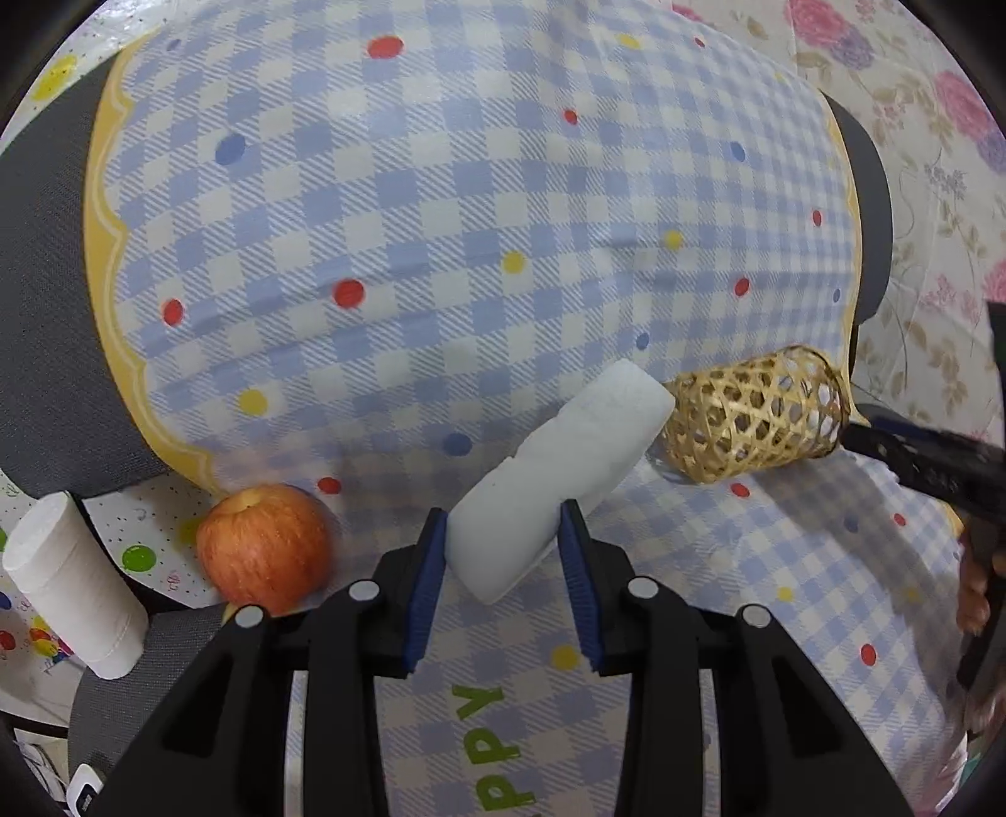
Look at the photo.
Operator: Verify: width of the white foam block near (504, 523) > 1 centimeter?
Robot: Yes
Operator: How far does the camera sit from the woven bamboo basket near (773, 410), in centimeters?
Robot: 19.0 centimeters
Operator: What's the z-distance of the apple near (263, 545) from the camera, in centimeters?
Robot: 15.9 centimeters
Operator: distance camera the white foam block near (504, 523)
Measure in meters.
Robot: 0.115 meters
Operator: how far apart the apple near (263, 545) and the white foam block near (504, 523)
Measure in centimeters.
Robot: 13.0 centimeters
